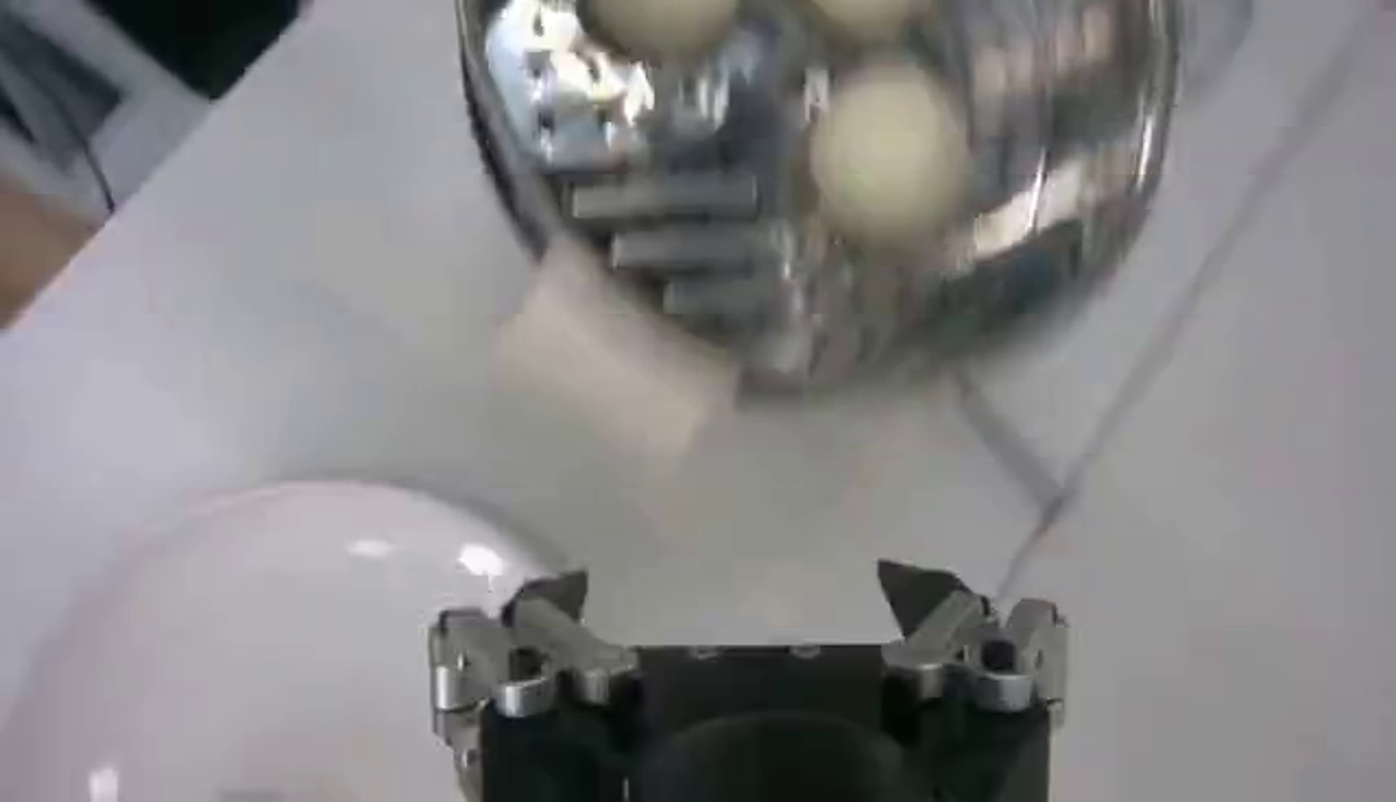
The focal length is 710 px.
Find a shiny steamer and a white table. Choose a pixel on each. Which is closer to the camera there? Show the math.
Shiny steamer: at (851, 260), depth ≈ 33.2 cm
White table: at (262, 325), depth ≈ 41.2 cm
Depths: 33.2 < 41.2
Answer: shiny steamer
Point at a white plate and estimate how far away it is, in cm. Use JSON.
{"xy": [241, 589], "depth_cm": 39.8}
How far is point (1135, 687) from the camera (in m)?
0.54
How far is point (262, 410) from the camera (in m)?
0.41
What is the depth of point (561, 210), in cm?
30.4
